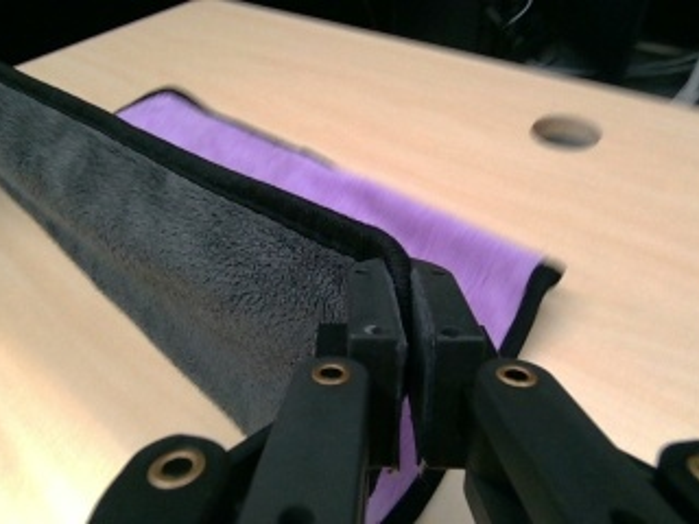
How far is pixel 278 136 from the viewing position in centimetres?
38.4

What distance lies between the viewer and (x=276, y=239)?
123mm

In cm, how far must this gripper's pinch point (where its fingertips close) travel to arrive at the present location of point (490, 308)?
13.4

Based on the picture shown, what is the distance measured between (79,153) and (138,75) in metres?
0.363

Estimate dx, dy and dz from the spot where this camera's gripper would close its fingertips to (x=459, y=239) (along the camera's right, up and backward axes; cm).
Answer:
(5.1, 1.9, -14.5)

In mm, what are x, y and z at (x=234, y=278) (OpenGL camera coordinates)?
(-34, -5, -141)

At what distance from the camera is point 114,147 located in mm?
172

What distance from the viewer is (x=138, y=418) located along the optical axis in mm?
218

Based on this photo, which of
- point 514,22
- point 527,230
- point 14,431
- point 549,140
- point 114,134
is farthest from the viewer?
point 514,22

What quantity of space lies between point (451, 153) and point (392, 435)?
11.82 inches

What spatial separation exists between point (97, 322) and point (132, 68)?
14.09 inches

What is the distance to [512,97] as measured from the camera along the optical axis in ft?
1.315

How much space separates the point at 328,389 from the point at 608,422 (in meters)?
0.185

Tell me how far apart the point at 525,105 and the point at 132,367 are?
34.7 centimetres

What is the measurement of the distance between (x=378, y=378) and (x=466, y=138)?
1.052 ft

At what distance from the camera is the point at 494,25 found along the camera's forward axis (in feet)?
5.360

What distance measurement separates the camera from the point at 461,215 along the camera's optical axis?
11.81 inches

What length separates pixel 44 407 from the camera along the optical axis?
225mm

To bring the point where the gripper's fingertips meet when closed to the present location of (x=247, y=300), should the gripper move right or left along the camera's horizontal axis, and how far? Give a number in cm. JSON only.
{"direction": "left", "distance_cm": 3.9}

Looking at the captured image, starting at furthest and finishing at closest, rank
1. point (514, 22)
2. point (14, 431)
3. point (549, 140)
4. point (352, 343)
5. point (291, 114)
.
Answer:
point (514, 22), point (291, 114), point (549, 140), point (14, 431), point (352, 343)

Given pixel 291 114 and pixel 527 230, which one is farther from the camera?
pixel 291 114

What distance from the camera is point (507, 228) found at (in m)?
0.288

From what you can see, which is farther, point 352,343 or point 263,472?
point 352,343

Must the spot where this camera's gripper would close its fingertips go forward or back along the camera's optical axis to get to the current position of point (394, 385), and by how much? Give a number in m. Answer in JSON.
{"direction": "back", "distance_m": 0.039}

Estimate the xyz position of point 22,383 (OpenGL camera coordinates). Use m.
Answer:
(-0.163, -0.061, -0.236)

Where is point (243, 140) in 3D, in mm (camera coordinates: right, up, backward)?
(-81, 93, -362)

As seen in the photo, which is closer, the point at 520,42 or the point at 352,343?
the point at 352,343
